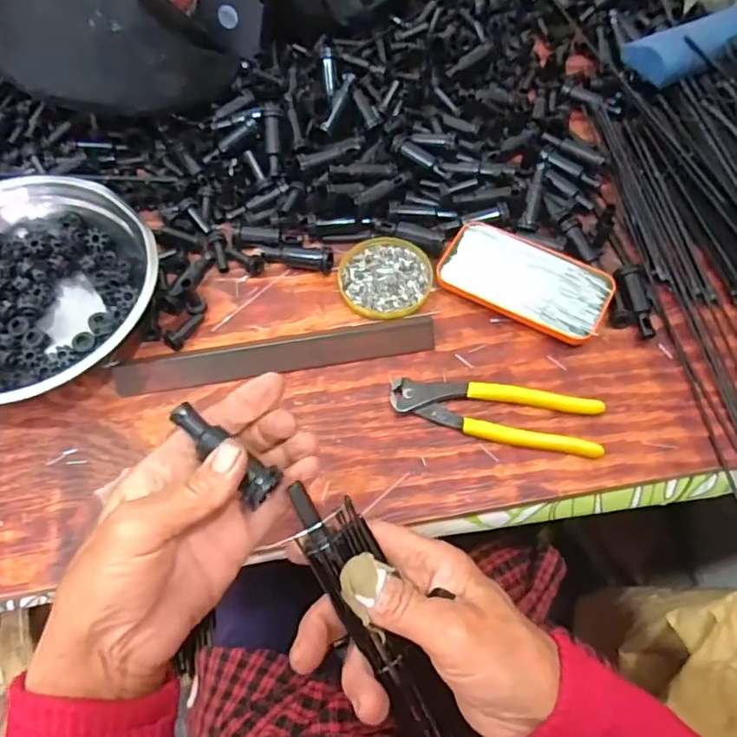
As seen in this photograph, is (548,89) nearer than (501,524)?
No

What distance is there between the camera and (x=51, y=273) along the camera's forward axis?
52.3 centimetres

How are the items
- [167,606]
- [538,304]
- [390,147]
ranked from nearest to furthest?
[167,606] → [538,304] → [390,147]

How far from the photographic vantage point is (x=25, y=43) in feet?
1.76

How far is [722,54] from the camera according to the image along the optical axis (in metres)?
0.57

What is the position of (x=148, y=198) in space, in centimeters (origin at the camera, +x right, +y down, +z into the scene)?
(-22.1, -17.1, 57.3)

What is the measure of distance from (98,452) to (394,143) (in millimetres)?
387

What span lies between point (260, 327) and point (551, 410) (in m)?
0.26

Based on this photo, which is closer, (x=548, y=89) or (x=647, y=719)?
(x=647, y=719)

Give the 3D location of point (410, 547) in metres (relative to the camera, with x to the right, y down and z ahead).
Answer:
(0.022, 0.094, 0.298)

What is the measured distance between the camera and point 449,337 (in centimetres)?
49.6

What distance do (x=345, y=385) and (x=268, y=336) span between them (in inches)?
3.29

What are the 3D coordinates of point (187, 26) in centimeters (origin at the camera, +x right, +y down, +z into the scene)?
(-18.6, -35.3, 58.8)

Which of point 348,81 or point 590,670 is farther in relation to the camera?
point 348,81

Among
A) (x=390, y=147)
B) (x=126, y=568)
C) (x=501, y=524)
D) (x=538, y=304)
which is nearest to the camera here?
(x=126, y=568)

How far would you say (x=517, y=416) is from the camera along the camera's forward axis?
0.46 meters

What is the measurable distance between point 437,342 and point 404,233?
112 millimetres

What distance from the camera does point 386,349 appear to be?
1.614 feet

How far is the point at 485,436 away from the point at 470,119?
35.9 centimetres

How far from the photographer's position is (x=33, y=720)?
0.25 metres

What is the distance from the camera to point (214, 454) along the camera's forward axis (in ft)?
0.93

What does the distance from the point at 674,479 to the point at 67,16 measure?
0.68 metres

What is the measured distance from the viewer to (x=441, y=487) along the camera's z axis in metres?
0.44
